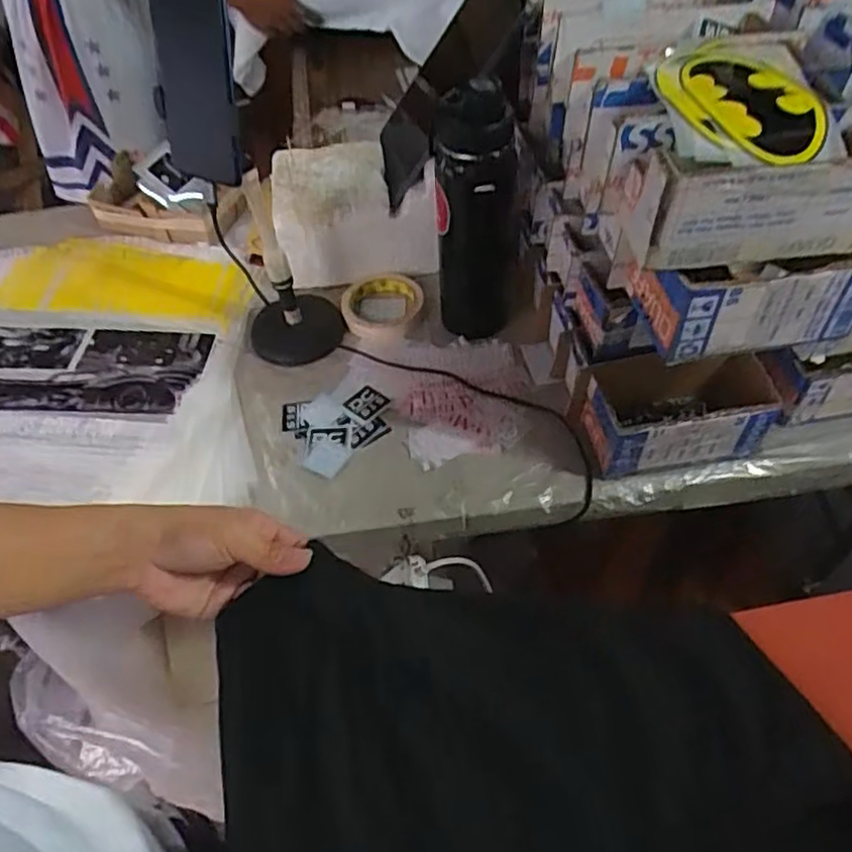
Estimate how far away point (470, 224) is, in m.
0.654
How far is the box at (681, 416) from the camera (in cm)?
65.2
